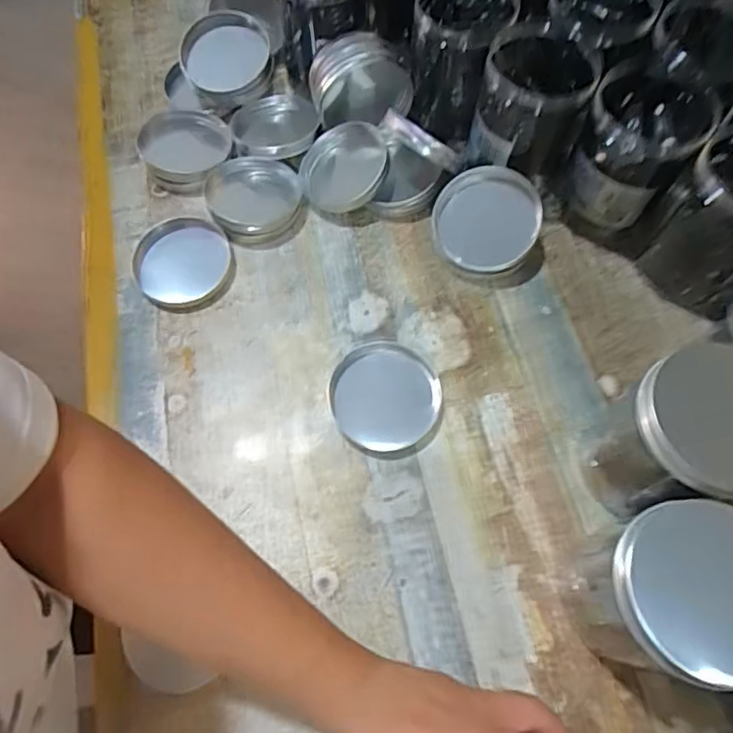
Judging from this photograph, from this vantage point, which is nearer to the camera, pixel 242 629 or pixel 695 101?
pixel 242 629

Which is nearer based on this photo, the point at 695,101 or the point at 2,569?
the point at 2,569

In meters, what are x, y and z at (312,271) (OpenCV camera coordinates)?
(-0.054, -0.095, 0.595)

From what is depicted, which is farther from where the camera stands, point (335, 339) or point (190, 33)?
point (190, 33)

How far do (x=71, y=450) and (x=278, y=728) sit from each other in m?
0.28

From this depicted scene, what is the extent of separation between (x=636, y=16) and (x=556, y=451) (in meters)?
0.39

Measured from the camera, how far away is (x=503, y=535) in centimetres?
51.0

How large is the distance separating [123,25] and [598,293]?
24.97 inches

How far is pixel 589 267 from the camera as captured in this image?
0.59 metres

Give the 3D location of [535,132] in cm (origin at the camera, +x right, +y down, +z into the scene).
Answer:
(15.0, -20.9, 53.5)

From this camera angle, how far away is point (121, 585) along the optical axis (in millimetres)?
318

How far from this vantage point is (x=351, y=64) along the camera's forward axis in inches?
22.95

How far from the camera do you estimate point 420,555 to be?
1.643ft

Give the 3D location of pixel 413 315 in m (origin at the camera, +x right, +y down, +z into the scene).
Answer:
(0.044, -0.050, 0.581)

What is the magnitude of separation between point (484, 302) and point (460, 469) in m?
0.16

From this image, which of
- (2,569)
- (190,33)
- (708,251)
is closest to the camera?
(2,569)

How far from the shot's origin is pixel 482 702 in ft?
1.13

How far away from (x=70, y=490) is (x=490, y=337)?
38.3 centimetres

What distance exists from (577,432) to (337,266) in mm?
267

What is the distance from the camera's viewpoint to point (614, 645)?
0.46 m

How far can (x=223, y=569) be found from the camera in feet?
1.11

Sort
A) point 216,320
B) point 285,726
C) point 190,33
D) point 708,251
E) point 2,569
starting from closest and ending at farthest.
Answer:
point 2,569 < point 285,726 < point 708,251 < point 216,320 < point 190,33

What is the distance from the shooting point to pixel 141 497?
328 mm
